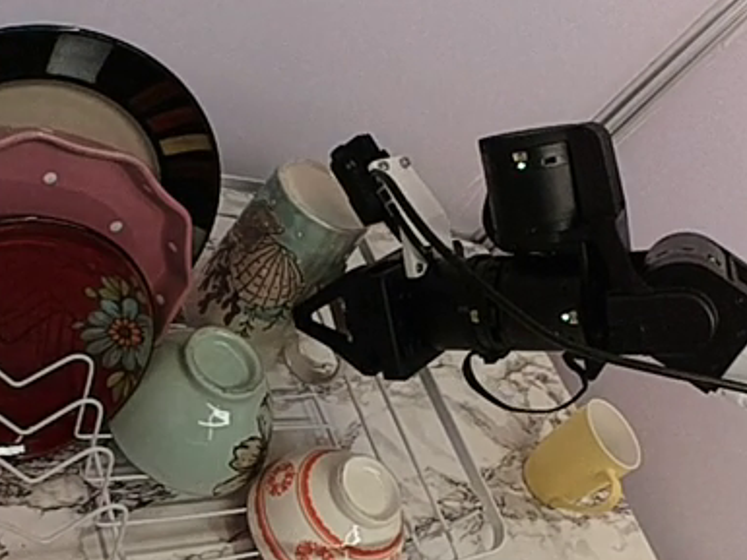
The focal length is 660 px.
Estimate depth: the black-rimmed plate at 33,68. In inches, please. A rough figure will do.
approximately 10 in
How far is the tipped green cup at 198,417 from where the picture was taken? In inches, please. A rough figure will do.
approximately 15 in
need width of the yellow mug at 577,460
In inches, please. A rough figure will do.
approximately 5 in
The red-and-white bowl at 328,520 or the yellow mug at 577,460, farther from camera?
the yellow mug
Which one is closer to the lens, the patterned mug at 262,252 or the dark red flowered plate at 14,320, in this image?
the dark red flowered plate
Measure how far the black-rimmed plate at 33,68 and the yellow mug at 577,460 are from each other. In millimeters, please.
approximately 543 mm
